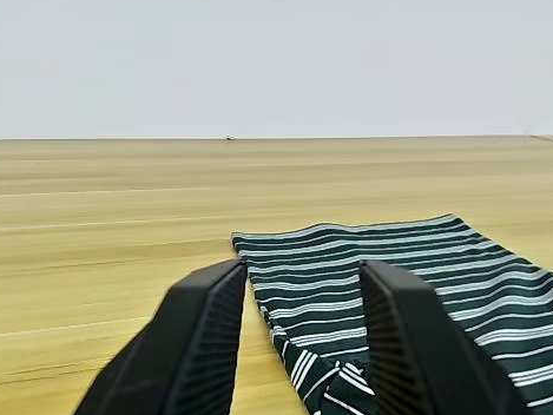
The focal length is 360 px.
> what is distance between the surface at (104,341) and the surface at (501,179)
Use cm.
64.7 centimeters or so.
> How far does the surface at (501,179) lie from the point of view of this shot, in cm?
Maybe 61.6 centimeters.
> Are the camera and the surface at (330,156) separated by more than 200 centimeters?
no
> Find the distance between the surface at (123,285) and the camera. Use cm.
31.0 centimeters or so.
